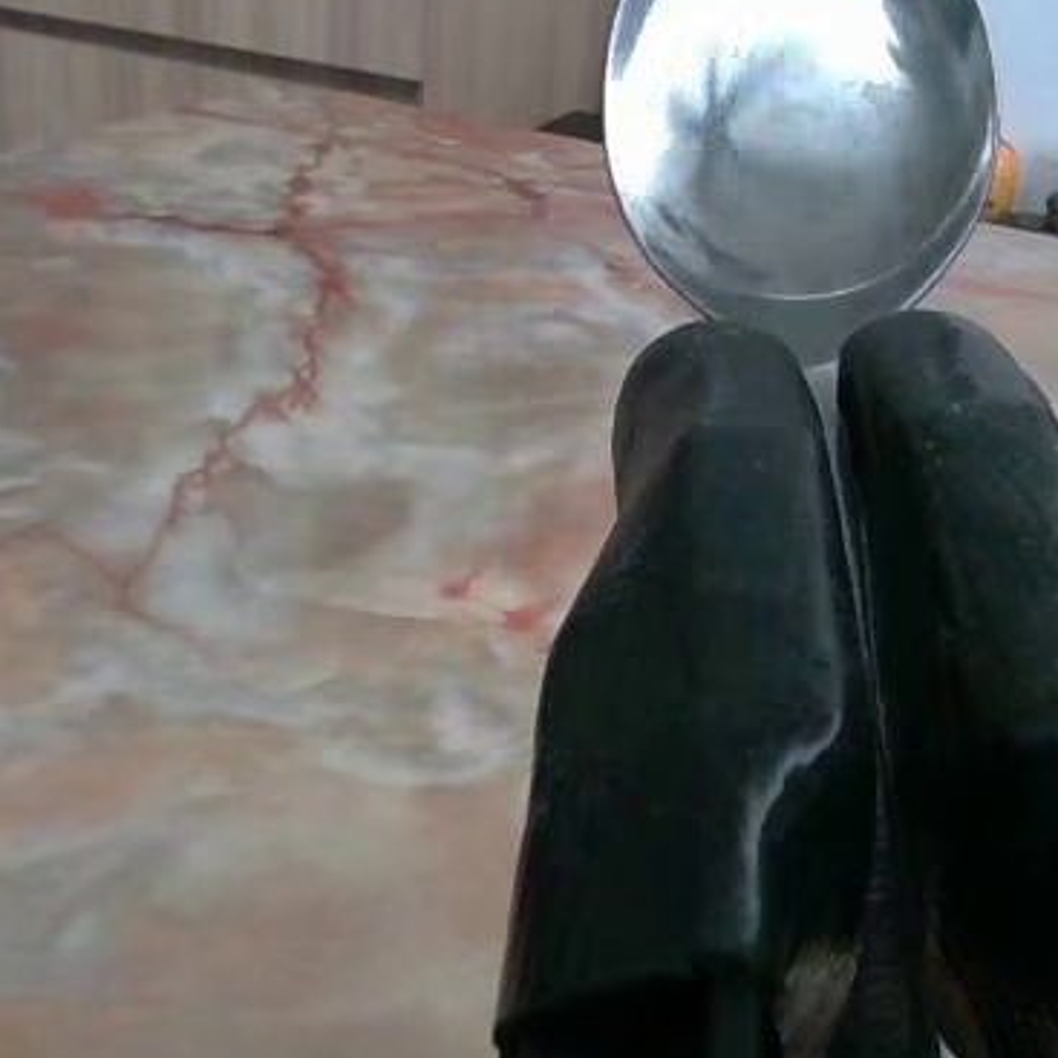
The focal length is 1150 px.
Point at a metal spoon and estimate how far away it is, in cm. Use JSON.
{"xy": [802, 99], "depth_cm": 11.6}
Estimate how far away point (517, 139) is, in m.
0.87
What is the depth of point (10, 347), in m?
0.45
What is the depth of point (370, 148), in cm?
80.4
